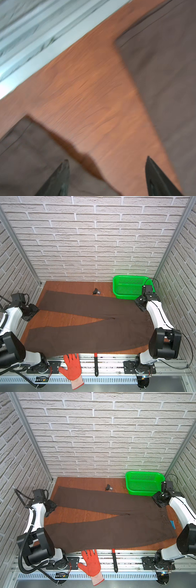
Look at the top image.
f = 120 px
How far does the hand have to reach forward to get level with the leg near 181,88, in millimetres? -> 180 mm
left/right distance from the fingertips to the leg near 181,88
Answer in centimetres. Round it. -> Right 16 cm
